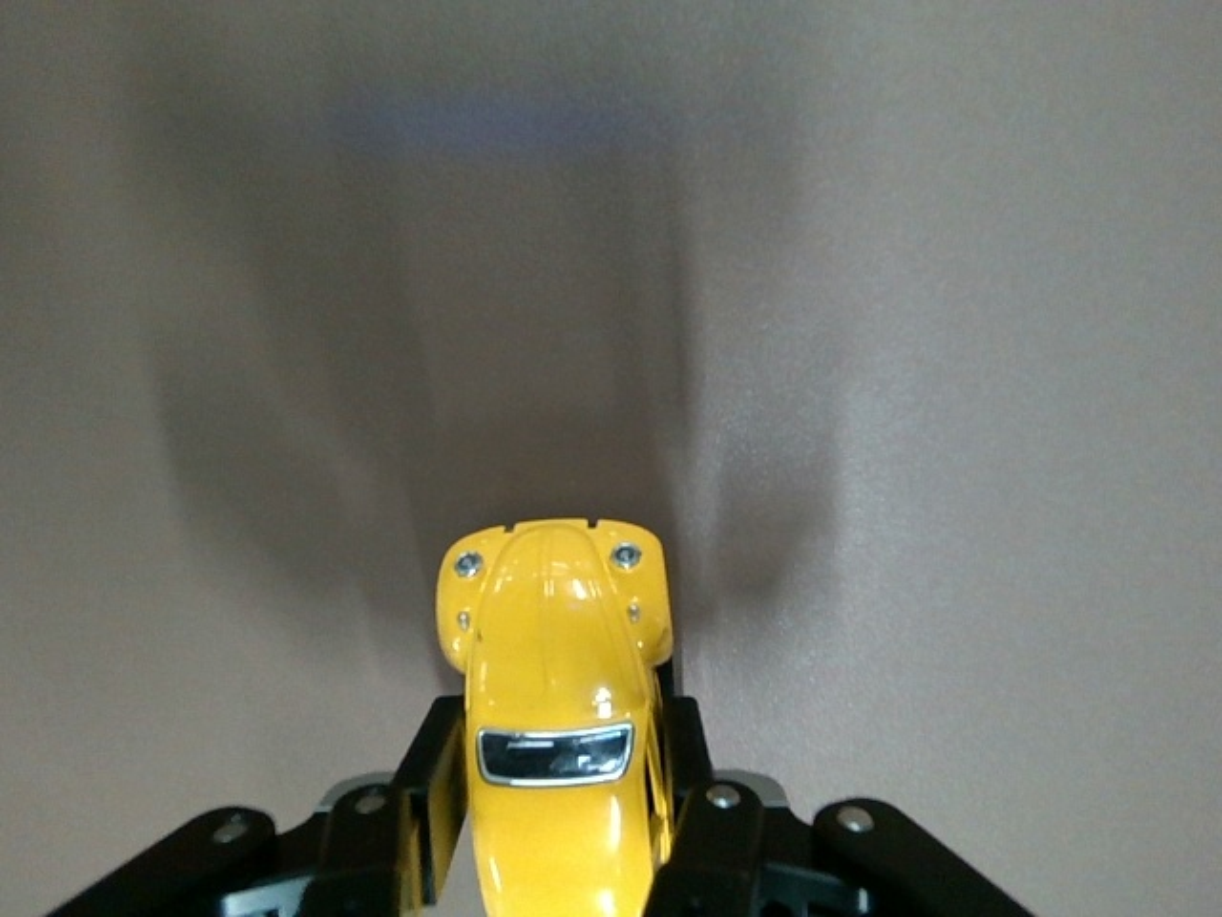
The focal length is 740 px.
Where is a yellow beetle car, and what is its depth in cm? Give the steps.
Location: (554, 606)
Opposite edges: (467, 719), (660, 717)
Size in pixels = √((660 - 467)² + (719 - 717)²) = 193 px
True size ≈ 3.4 cm
Distance from the camera = focal length × true size / size in pixels = 740 × 3.4 / 193 = 13.0 cm
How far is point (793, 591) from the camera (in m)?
0.159
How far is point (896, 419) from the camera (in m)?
0.149
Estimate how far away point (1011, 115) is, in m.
0.135
